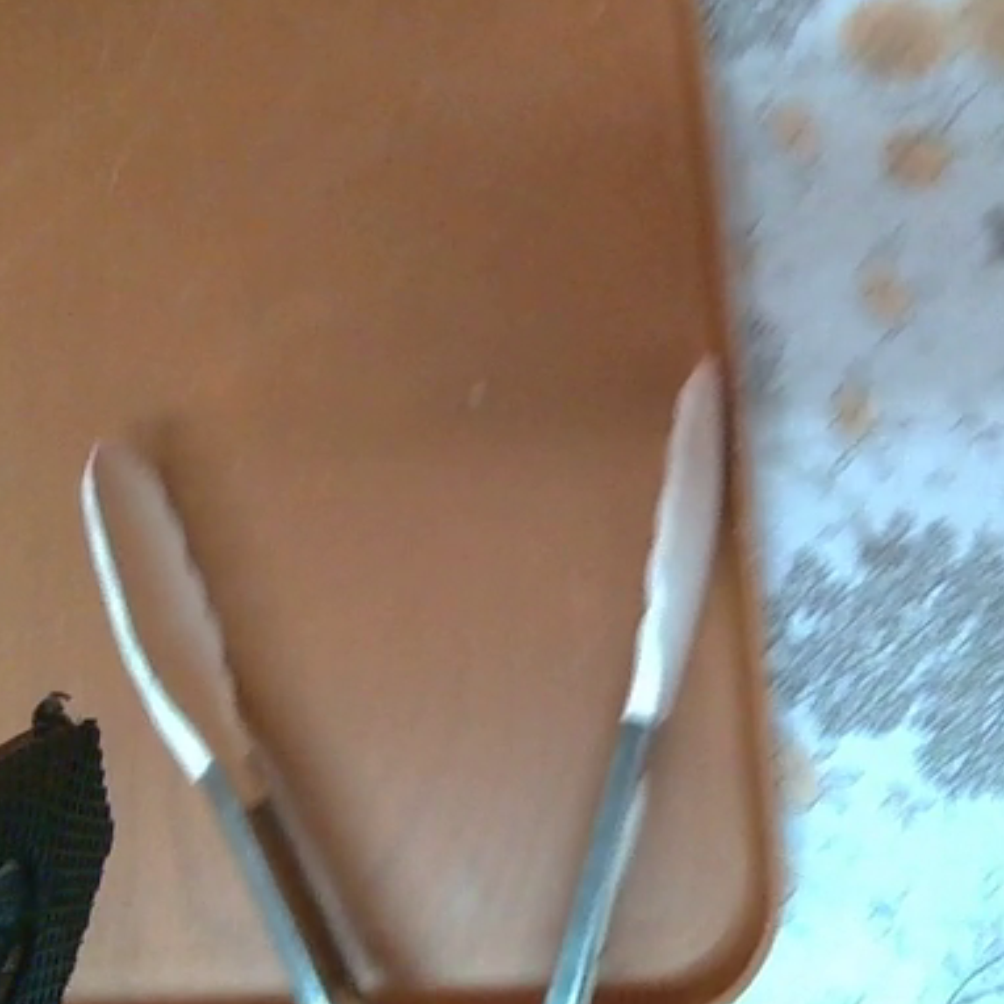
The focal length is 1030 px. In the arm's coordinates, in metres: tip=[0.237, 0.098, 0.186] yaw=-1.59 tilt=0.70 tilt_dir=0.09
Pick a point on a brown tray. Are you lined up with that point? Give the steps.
Brown tray: at (274, 127)
Going straight down, the gripper lands at: (643, 701)
Offset right in the picture ≈ -0.106 m
Offset up in the picture ≈ 0.169 m
Picture right, in the arm's axes = (cos(yaw), sin(yaw)) = (cos(-1.59), sin(-1.59)) = (-0.019, -1.000)
Picture up, in the arm's axes = (-sin(yaw), cos(yaw)) = (1.000, -0.019)
Move = offset right × picture right + offset up × picture up = -0.106 × (-0.019, -1.000) + 0.169 × (1.000, -0.019) = (0.171, 0.103) m
Target = tip + move = (0.237, 0.098) + (0.171, 0.103) = (0.408, 0.201) m
Distance to move = √(0.171² + 0.103²) = 0.200 m
Lined up (within 0.02 m)? 0.200 ≥ 0.02, so no
